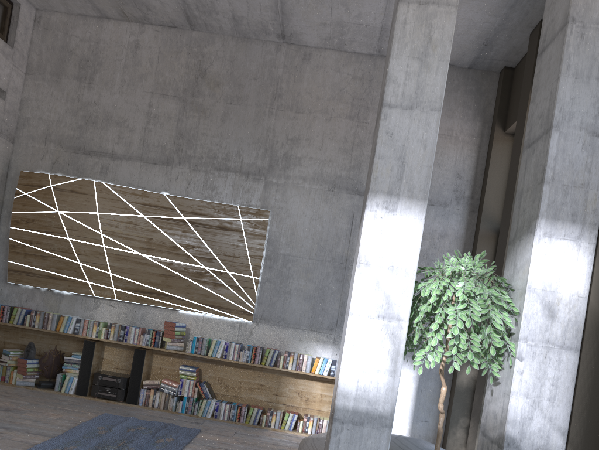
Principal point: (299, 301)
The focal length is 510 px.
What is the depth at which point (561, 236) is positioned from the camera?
3427mm

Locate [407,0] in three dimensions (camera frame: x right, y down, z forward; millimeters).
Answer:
(738, -2061, 3506)

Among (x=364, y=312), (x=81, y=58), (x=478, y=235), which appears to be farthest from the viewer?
(x=81, y=58)

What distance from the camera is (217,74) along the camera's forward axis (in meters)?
7.00

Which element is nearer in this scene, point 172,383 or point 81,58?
point 172,383

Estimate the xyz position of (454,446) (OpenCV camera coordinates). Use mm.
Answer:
(2001, 1849, 6608)

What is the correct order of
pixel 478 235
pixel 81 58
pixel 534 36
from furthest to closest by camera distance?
pixel 81 58 → pixel 478 235 → pixel 534 36

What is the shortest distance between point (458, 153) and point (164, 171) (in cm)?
399

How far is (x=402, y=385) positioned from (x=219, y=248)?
10.0ft

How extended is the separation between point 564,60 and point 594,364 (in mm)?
2044

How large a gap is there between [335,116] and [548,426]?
4985 mm

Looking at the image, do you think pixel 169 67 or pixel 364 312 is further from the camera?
pixel 169 67

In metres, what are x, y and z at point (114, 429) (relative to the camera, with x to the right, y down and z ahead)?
(-1.95, 1.34, 5.42)

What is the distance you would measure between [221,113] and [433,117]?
13.9ft

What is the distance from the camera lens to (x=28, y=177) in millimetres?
6854

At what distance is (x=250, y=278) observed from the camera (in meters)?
6.91

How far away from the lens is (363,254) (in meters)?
3.48

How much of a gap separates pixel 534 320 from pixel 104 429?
4291mm

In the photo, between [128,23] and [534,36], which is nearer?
[534,36]

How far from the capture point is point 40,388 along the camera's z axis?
22.1ft

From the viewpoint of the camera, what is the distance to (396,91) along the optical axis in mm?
3496

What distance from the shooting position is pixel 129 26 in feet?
23.2

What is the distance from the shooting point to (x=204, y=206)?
22.8 feet
